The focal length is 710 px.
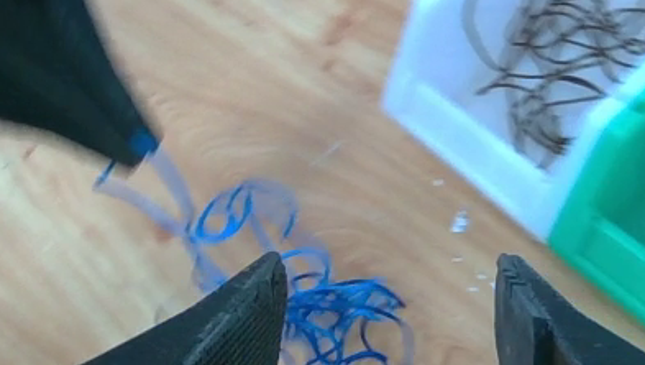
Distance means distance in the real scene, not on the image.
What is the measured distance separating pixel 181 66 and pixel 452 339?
26.9 centimetres

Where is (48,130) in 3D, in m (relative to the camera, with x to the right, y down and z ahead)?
(-0.085, -0.016, 0.235)

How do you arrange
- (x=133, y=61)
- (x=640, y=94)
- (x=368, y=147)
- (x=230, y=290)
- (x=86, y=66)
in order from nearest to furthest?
(x=230, y=290) → (x=86, y=66) → (x=640, y=94) → (x=368, y=147) → (x=133, y=61)

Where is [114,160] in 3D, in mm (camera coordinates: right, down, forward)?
(-67, -7, 244)

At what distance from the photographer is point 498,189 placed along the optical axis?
1.088 feet

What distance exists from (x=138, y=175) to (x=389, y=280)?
0.18 metres

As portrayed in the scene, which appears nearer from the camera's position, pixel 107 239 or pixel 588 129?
pixel 588 129

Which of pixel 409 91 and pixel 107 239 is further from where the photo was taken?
pixel 107 239

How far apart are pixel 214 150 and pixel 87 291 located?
0.11 meters

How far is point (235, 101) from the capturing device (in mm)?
462

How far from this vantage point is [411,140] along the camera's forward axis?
40.4cm

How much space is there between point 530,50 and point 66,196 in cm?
29.9

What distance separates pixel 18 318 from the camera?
42.8 cm

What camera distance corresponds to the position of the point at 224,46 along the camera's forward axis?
0.49 meters

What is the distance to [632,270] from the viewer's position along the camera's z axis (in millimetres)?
283

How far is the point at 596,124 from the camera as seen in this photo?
0.28m

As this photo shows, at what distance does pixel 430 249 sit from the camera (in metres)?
0.36

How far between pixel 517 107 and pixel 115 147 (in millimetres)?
229

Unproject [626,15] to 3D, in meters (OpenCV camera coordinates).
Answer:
(0.175, -0.096, 0.385)

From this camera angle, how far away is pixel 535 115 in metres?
0.38

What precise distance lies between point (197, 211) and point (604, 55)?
0.823 feet

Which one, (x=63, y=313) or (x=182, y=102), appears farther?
(x=182, y=102)

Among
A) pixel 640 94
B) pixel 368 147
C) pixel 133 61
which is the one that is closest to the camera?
pixel 640 94
